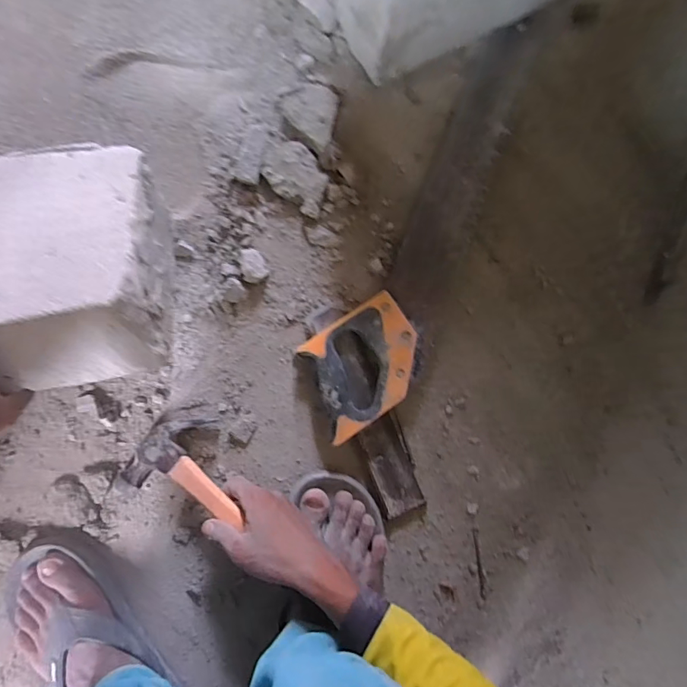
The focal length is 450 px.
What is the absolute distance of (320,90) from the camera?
20.20 inches

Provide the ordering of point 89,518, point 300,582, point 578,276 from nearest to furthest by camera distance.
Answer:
1. point 300,582
2. point 89,518
3. point 578,276

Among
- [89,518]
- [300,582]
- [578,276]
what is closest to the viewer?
[300,582]

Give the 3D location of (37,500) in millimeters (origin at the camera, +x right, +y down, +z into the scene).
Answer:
(-346, 177, 491)

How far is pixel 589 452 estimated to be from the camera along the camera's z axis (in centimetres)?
51.8

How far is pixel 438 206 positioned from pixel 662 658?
0.460 metres

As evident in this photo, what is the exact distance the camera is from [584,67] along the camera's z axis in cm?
55.6

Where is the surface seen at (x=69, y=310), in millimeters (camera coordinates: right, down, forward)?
(-209, -25, 336)

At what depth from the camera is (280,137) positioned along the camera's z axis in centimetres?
52.1

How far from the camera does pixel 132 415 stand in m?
0.499

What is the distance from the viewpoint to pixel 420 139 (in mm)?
534

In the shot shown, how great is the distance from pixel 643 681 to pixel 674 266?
0.422m

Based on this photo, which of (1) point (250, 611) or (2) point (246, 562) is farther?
(1) point (250, 611)

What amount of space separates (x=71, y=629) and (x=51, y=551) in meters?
0.083

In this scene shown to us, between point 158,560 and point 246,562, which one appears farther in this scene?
point 158,560

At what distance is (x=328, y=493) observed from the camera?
0.508 meters

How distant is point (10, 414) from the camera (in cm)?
39.4

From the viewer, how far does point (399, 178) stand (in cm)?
52.8

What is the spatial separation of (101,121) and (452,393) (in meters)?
0.503

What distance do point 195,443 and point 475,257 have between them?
0.388 meters

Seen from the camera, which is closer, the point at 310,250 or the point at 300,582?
the point at 300,582

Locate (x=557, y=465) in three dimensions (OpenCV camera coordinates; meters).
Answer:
(0.259, 0.150, 0.559)

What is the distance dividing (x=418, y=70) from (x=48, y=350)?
0.489 meters
